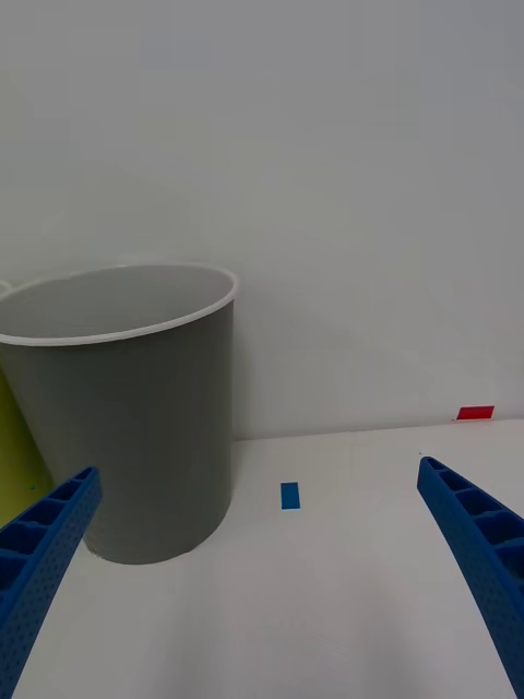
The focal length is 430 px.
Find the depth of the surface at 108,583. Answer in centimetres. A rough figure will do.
Approx. 37 cm.
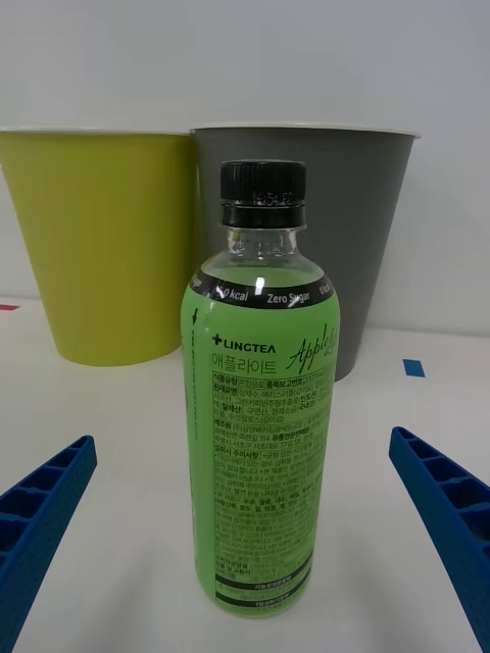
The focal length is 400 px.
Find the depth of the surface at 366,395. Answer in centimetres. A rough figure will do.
Approx. 38 cm.
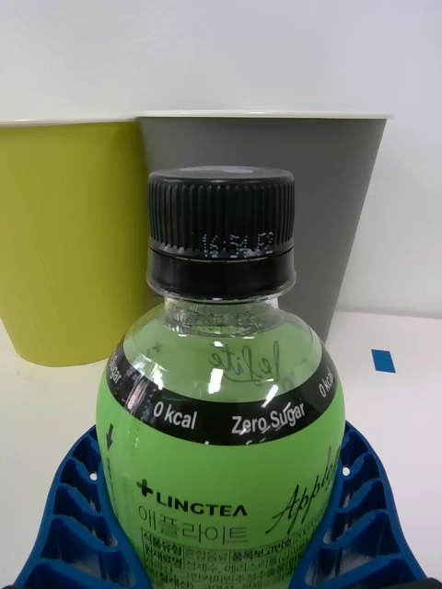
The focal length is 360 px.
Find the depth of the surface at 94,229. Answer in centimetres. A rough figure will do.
Approx. 31 cm.
